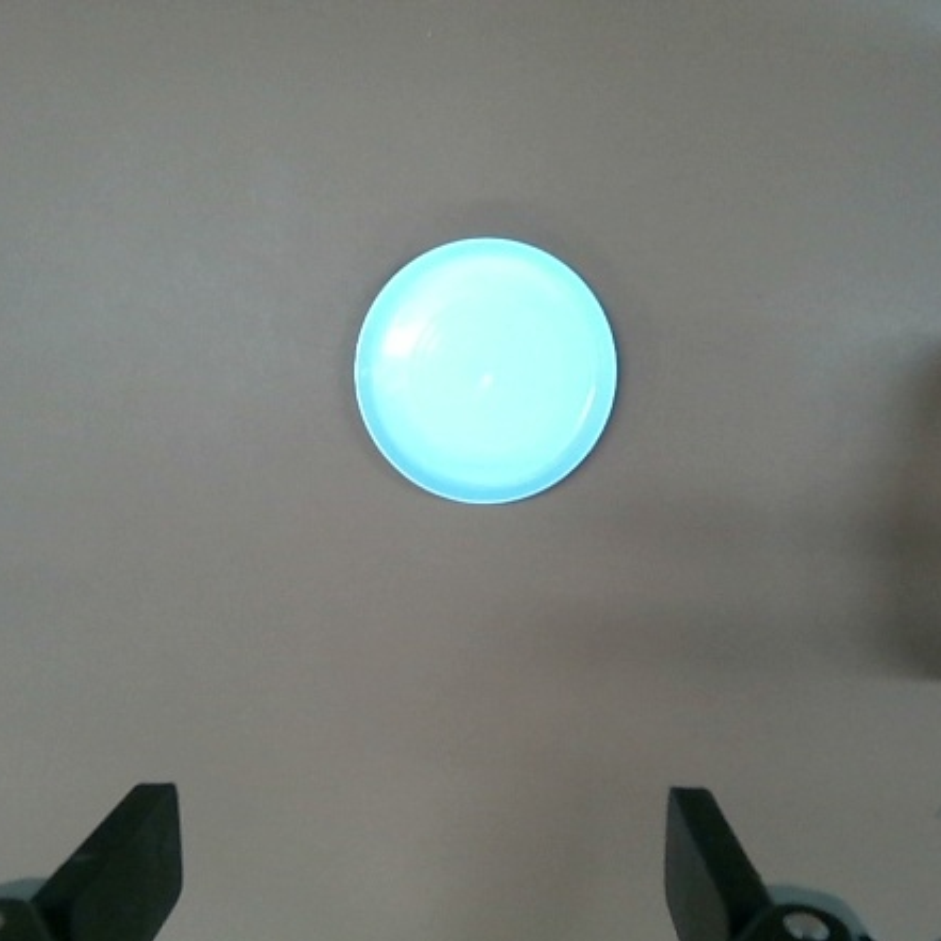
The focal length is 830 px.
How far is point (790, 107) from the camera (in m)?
0.576
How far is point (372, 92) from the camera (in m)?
0.583
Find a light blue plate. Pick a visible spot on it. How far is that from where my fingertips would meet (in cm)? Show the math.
Where the fingertips would meet: at (422, 834), depth ≈ 16.4 cm
Light blue plate: at (483, 363), depth ≈ 60.3 cm
Ahead = object depth - fingertip depth = 60.3 - 16.4 = 43.9 cm
Right of the fingertips ≈ 1.7 cm
Down from the fingertips ≈ -17.7 cm
Total distance = √(ahead² + right² + down²) = √(43.9² + 1.7² + (-17.7)²) = 47.4 cm
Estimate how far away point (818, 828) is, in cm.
65.3
